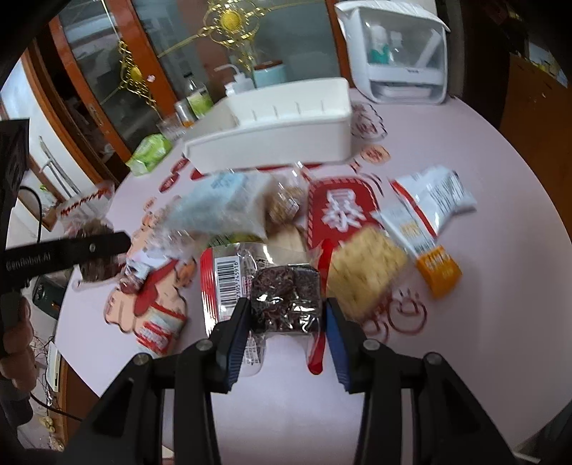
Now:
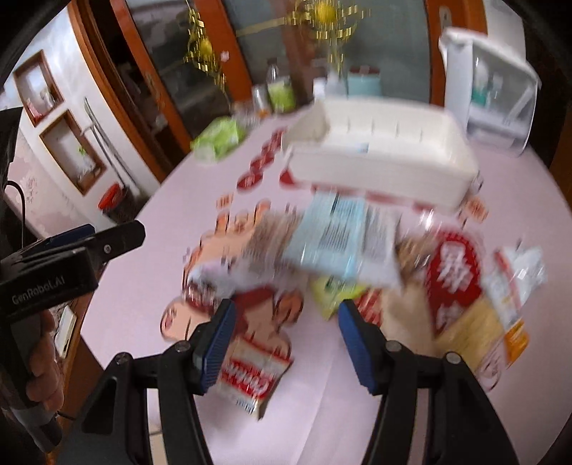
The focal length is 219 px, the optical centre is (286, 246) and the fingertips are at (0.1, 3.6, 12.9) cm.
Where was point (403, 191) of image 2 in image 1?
[288, 155]
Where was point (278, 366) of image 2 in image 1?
[175, 322]
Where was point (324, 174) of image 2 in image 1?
[218, 158]
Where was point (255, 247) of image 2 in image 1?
[158, 228]
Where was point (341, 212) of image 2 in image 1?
[222, 183]
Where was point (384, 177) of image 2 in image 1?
[268, 145]
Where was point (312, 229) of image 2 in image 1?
[193, 200]
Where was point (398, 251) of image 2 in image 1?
[267, 202]
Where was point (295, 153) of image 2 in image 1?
[191, 147]
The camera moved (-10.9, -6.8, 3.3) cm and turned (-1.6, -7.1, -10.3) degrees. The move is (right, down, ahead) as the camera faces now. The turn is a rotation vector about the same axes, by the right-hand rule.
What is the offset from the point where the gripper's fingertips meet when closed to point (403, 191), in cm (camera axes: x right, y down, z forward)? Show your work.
Same point in image 1: (288, 155)
Lens distortion: too large to triangulate
Estimated depth ≈ 29.2 cm
Right of the camera ≈ 17.7 cm
Down from the camera ≈ -8.3 cm
Offset = (right, down, depth) - fingertips = (17.7, -8.3, 29.2) - (0.1, 3.6, 12.9) = (17.6, -11.9, 16.3) cm
Would closing now pinch that exact spot? no
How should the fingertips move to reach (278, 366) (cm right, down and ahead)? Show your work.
Same point in image 1: (175, 322)
Lens distortion: too large to triangulate
Estimated depth ≈ 21.2 cm
Right of the camera ≈ -0.9 cm
Down from the camera ≈ 13.1 cm
Offset = (right, down, depth) - fingertips = (-0.9, 13.1, 21.2) - (0.1, 3.6, 12.9) = (-1.0, 9.5, 8.3) cm
Would closing now pinch that exact spot? no
